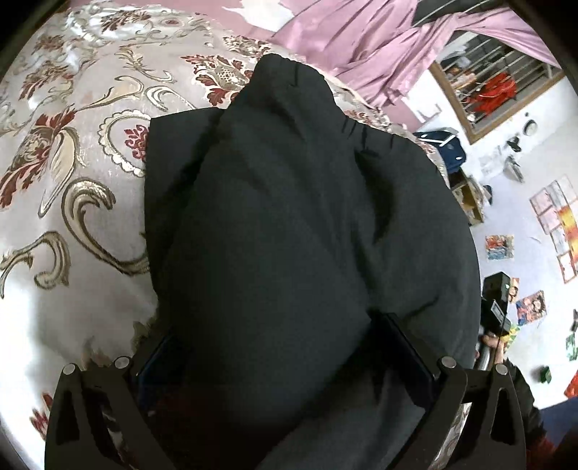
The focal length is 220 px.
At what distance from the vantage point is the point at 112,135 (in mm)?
99

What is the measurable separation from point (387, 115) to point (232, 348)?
137.3cm

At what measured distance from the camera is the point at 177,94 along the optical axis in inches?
6.32

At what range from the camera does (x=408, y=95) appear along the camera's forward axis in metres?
0.866

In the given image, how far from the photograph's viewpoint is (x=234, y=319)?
7.5cm

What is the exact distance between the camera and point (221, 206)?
8.6cm

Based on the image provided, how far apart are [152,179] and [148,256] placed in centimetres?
4.8

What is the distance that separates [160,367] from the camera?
69 millimetres

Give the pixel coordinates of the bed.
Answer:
(72,202)

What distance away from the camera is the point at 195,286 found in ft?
0.260

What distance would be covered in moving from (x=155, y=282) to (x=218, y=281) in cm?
4.5

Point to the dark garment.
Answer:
(296, 216)

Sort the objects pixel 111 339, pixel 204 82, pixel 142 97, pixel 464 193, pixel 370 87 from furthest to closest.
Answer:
pixel 464 193
pixel 370 87
pixel 204 82
pixel 142 97
pixel 111 339

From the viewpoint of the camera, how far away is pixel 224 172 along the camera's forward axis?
92 mm

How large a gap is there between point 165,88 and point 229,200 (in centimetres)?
17.9

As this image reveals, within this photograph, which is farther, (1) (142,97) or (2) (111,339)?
(1) (142,97)

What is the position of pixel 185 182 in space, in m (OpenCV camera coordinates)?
(-0.059, -0.041, 0.115)

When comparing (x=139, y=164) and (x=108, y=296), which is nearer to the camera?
(x=108, y=296)

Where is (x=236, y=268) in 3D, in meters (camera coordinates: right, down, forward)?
(-0.018, 0.006, 0.080)
